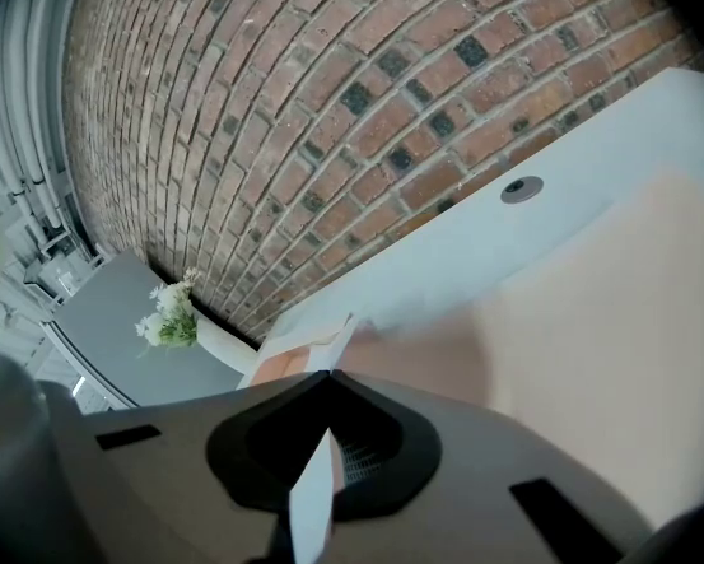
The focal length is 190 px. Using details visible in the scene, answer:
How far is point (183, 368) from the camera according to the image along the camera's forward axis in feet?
1.96

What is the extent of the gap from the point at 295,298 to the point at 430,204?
0.47m

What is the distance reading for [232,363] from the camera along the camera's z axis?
417 millimetres

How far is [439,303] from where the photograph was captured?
0.649ft

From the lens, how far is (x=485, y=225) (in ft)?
0.71

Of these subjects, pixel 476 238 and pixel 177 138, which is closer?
pixel 476 238

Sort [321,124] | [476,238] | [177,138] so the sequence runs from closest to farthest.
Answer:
[476,238] < [321,124] < [177,138]

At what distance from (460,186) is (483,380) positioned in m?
0.31

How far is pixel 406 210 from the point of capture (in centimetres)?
34.6

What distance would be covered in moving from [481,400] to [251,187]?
50.2 cm

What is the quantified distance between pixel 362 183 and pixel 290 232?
0.20 meters

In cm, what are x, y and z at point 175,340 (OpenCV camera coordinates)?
(-39.9, 13.7, 32.4)

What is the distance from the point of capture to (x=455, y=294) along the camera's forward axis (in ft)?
0.62

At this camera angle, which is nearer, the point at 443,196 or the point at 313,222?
the point at 443,196

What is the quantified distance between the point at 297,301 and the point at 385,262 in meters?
0.36

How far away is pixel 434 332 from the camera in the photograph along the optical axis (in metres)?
0.18

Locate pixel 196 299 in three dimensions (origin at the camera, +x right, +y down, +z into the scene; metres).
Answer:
(-0.842, 0.101, 0.853)

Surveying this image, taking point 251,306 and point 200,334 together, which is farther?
point 251,306

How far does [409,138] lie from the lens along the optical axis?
0.857 ft

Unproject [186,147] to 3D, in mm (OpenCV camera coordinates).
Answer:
(-396, -335, 310)

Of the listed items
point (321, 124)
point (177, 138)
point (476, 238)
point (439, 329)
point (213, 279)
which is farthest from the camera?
point (213, 279)

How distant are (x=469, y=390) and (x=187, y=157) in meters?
0.66

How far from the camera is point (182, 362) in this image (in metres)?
0.60
